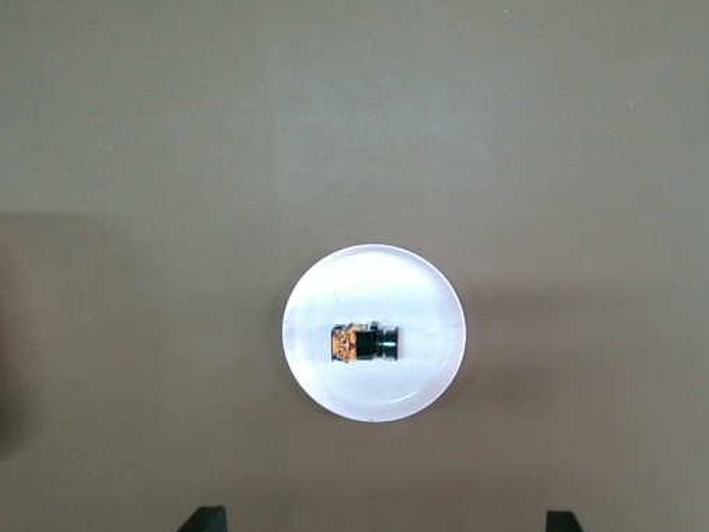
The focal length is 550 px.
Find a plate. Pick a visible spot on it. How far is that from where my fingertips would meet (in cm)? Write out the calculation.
Where the fingertips would meet: pixel (391, 524), depth ≈ 16.4 cm
Plate: pixel (385, 285), depth ≈ 55.6 cm
Forward = object depth − fingertip depth = 55.6 − 16.4 = 39.2 cm
Right of the fingertips ≈ -3.2 cm
Down from the fingertips ≈ -10.2 cm
Straight-line distance = √(forward² + right² + down²) = √(39.2² + (-3.2)² + (-10.2)²) = 40.6 cm
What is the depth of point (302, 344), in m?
0.563
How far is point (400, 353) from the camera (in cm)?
57.2
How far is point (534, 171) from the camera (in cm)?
54.1
